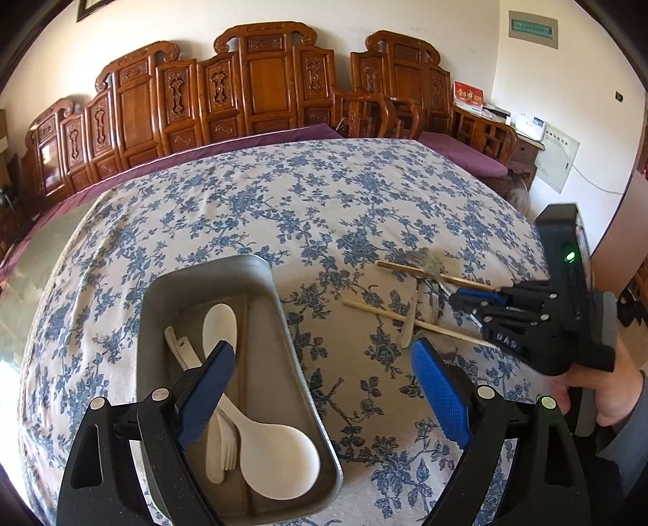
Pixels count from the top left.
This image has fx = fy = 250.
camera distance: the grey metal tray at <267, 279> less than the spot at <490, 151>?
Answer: Yes
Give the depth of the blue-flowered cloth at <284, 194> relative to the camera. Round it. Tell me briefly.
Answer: The depth of the blue-flowered cloth at <284, 194> is 39 centimetres.
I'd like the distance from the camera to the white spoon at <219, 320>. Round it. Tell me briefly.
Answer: The camera is separated from the white spoon at <219, 320> by 20 centimetres.
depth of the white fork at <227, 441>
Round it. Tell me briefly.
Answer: The depth of the white fork at <227, 441> is 14 centimetres.
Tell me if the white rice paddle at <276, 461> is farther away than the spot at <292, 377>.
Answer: No
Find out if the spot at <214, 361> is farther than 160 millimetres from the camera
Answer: No
